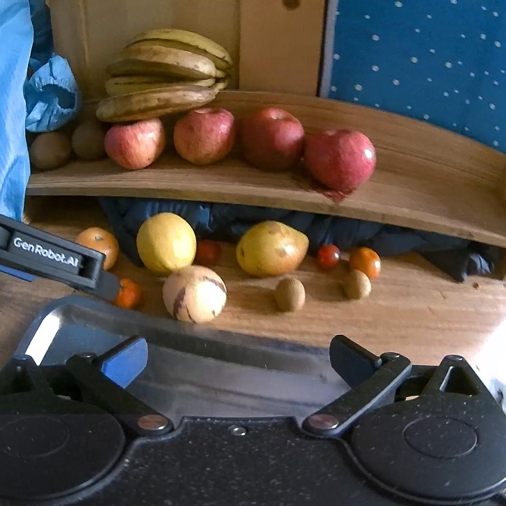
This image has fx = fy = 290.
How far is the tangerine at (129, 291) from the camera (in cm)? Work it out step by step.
Real span ≈ 2.5 cm
Opposite edges: (124, 308), (133, 281)
Apparent span = √((133 − 124)² + (308 − 281)²) = 28 px
Depth = focal length × real span ÷ apparent span = 290 × 2.5 ÷ 28 = 25.9 cm
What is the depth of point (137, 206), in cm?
28.4
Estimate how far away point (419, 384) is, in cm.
7.5
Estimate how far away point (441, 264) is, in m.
0.283
